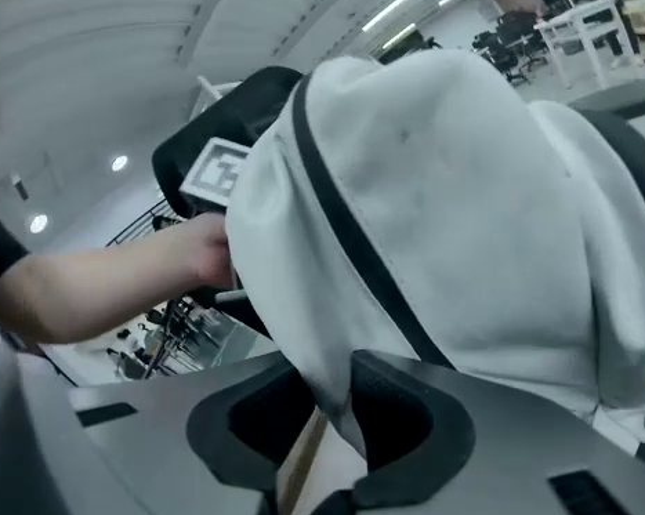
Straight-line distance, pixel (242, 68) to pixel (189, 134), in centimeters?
Close to 342.4 centimeters.
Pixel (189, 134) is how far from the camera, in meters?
That's 0.315 meters.
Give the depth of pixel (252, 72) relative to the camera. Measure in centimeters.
257.2 centimeters from the camera.
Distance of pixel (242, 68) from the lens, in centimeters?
Its depth is about 234.2 centimeters.
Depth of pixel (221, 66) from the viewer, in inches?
I'd say 79.8 inches.
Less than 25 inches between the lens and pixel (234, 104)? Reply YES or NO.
YES.
